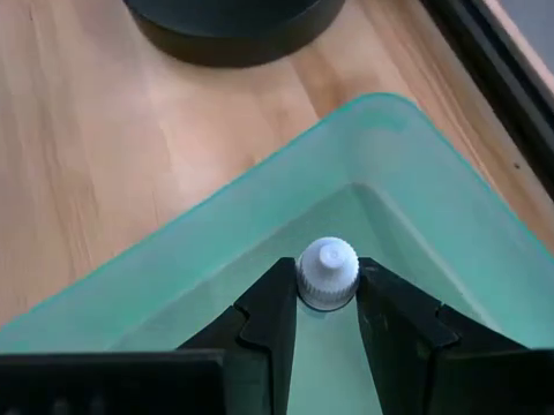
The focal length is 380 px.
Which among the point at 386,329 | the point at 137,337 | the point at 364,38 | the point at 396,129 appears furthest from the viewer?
the point at 364,38

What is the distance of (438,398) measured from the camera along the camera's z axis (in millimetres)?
56

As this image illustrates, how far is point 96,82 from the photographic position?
0.785 feet

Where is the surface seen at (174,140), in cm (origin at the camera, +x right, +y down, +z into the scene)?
(-6.0, -4.0, 22.3)

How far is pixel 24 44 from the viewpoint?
0.829 feet

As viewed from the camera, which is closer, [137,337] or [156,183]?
[137,337]

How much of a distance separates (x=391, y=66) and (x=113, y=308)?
210 millimetres

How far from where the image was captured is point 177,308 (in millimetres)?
192

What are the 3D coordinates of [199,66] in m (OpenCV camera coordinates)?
(-0.049, -0.089, 0.237)

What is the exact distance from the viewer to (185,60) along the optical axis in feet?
0.775

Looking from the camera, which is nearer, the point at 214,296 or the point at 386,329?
the point at 386,329

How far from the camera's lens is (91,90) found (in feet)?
0.779

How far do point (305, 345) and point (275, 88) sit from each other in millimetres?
149

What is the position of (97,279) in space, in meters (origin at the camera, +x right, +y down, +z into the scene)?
(-0.095, 0.038, 0.200)

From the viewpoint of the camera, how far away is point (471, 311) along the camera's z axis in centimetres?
18.0

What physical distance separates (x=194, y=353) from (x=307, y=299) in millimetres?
62

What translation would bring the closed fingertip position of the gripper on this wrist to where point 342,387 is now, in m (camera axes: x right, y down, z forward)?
(0.016, 0.066, 0.066)

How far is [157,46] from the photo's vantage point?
9.49 inches

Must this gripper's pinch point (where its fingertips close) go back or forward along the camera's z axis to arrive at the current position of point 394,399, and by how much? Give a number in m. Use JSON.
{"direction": "back", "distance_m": 0.034}

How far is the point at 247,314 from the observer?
0.232 feet

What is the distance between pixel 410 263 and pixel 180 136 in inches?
5.83

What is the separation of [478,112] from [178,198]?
17.9 cm

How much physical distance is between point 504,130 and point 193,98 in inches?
7.24

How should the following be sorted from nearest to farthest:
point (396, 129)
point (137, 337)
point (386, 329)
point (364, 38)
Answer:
point (386, 329) → point (137, 337) → point (396, 129) → point (364, 38)

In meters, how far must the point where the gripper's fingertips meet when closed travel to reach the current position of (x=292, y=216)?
0.095

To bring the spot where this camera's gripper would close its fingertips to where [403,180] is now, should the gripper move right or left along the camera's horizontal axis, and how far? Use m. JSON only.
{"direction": "right", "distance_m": 0.055}

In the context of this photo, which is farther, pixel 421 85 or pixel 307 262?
pixel 421 85
